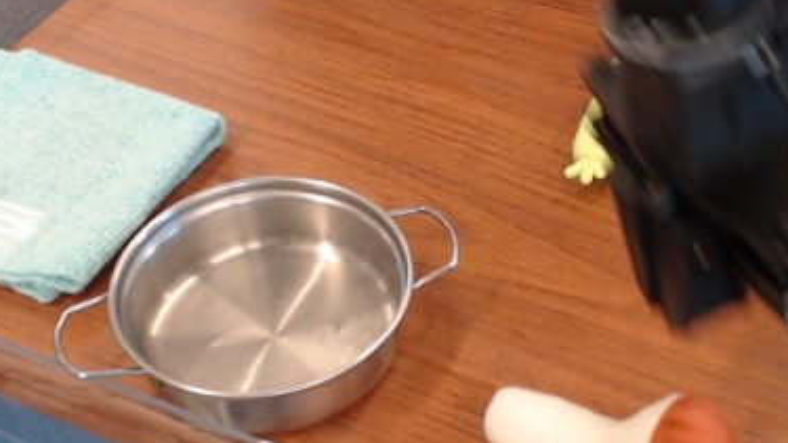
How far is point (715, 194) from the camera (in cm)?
32.8
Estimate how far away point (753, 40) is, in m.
0.304
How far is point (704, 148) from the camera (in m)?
0.324
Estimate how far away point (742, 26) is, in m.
0.302
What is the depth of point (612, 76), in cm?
37.0
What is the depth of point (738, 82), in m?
0.316
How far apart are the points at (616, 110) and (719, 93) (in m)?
0.049
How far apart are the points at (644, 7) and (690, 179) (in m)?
0.050
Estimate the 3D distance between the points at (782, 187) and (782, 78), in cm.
2.8
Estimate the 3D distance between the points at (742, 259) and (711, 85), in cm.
5.0
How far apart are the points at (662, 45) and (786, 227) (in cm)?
5.5
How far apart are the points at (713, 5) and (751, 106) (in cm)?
3.8
